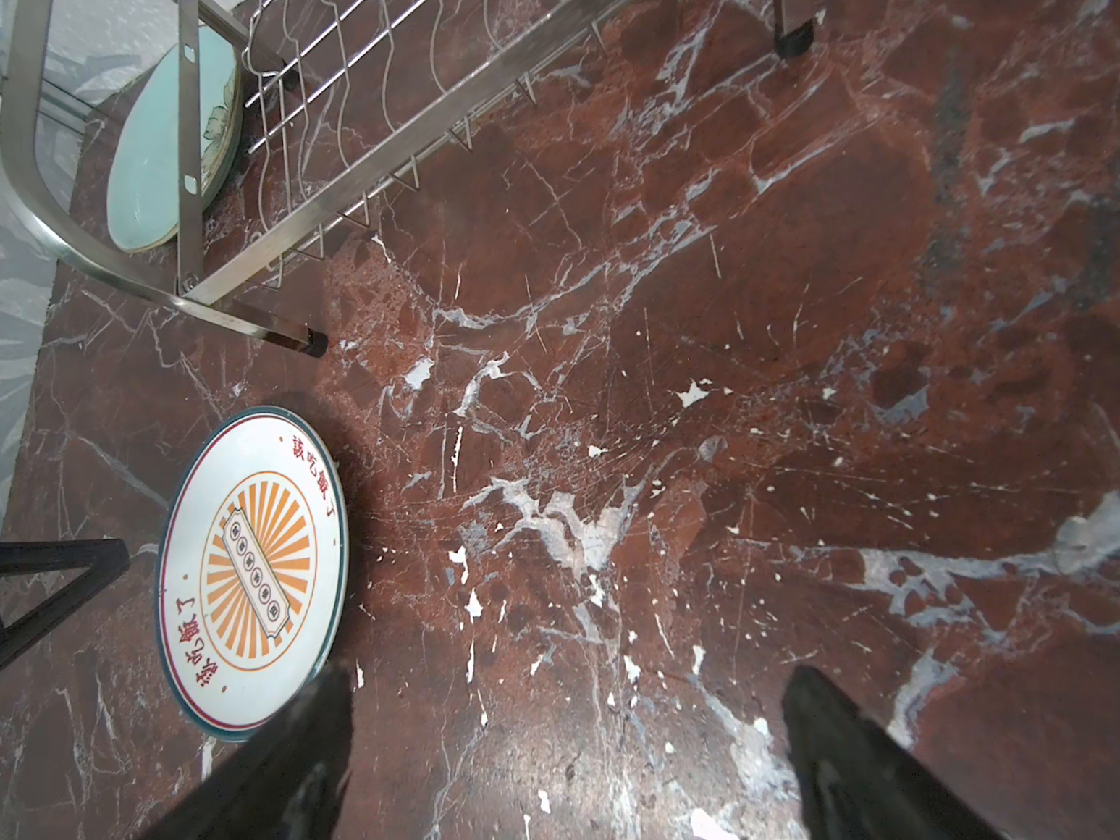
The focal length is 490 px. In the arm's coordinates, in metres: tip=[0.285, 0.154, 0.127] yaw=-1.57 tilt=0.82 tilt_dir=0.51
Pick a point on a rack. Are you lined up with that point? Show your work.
Rack: pixel (428, 45)
Where the gripper would land if lowered straight down: (694, 605)
Gap right in the picture ≈ -0.154 m
Gap up in the picture ≈ 0.329 m
Picture right, in the arm's axes = (cos(yaw), sin(yaw)) = (cos(-1.57), sin(-1.57)) = (0.001, -1.000)
Picture up, in the arm's axes = (-sin(yaw), cos(yaw)) = (1.000, 0.001)
Move = gap right × picture right + gap up × picture up = -0.154 × (0.001, -1.000) + 0.329 × (1.000, 0.001) = (0.329, 0.154) m
Target = tip + move = (0.285, 0.154) + (0.329, 0.154) = (0.614, 0.308) m
Length of the move = √(0.329² + 0.154²) = 0.363 m
Lined up (within 0.02 m)? 0.363 ≥ 0.02, so no
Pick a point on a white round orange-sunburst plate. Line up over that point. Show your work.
White round orange-sunburst plate: pixel (255, 560)
Where the gripper would land if lowered straight down: (694, 605)
Gap right in the picture ≈ -0.274 m
Gap up in the picture ≈ 0.012 m
Picture right, in the arm's axes = (cos(yaw), sin(yaw)) = (cos(-1.57), sin(-1.57)) = (0.001, -1.000)
Picture up, in the arm's axes = (-sin(yaw), cos(yaw)) = (1.000, 0.001)
Move = gap right × picture right + gap up × picture up = -0.274 × (0.001, -1.000) + 0.012 × (1.000, 0.001) = (0.012, 0.274) m
Target = tip + move = (0.285, 0.154) + (0.012, 0.274) = (0.297, 0.428) m
Length of the move = √(0.012² + 0.274²) = 0.274 m
Lined up to begin with (within 0.02 m)? 0.274 ≥ 0.02, so no
